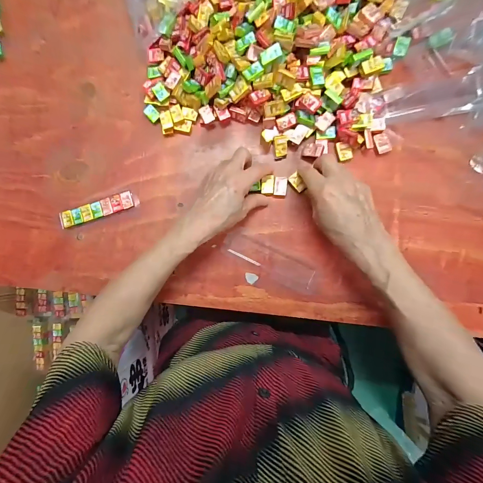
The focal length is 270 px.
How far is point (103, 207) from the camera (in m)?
0.41
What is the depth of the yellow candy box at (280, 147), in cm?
37.4
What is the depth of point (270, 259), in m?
0.38
